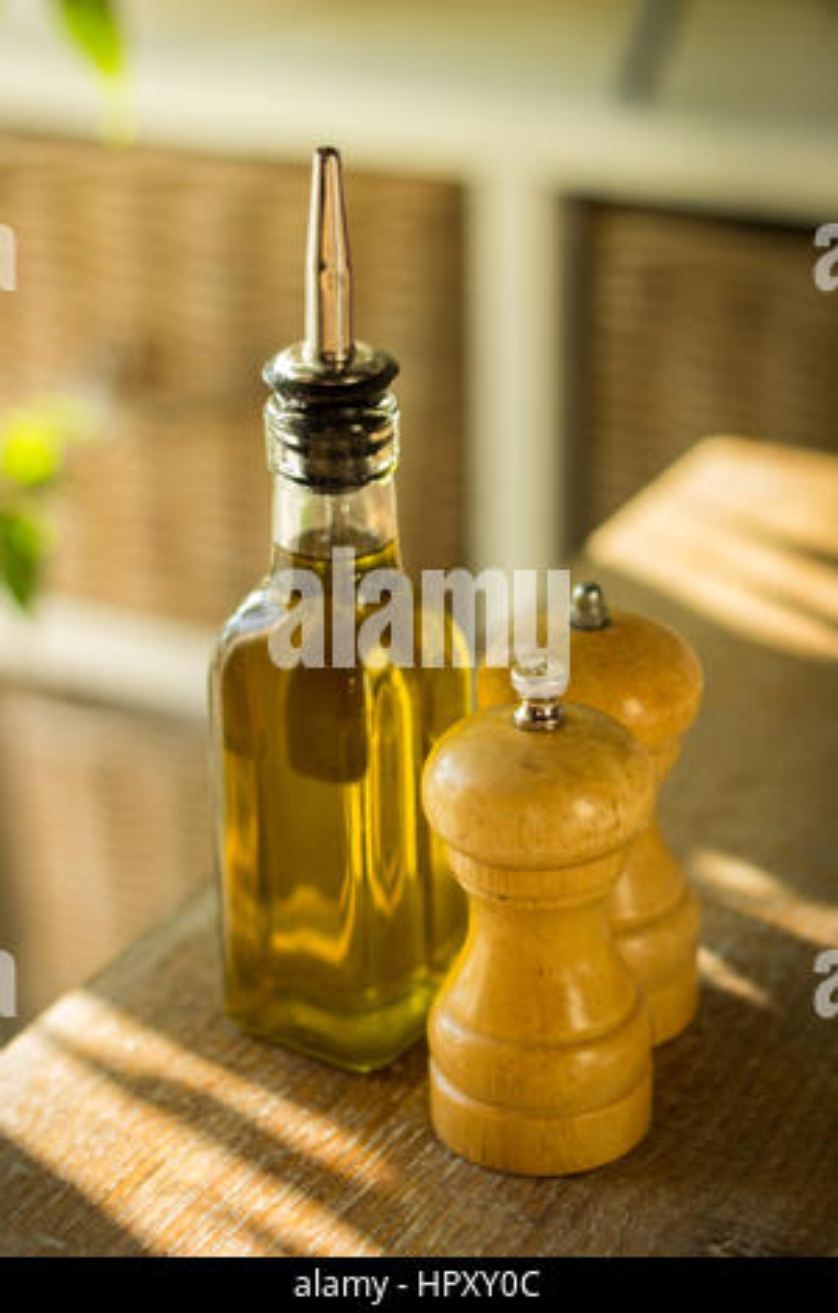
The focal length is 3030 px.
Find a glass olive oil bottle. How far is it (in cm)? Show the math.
Location: (328, 719)
Opposite edges: (328, 149), (336, 1062)
Size in the image = √((336 - 328)² + (1062 - 149)²) = 913 px
Actual size ≈ 24.2 cm
Depth = focal length × actual size / size in the image = 3030 × 24.2 / 913 = 80.3 cm
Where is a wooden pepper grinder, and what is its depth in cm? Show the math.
Location: (540, 934)
Opposite edges: (540, 660), (540, 1174)
Size in the image = 1174 - 660 = 514 px
Actual size ≈ 12.9 cm
Depth = focal length × actual size / size in the image = 3030 × 12.9 / 514 = 76.0 cm
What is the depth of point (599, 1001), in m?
0.764
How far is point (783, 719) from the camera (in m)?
1.003
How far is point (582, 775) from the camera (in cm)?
73.2
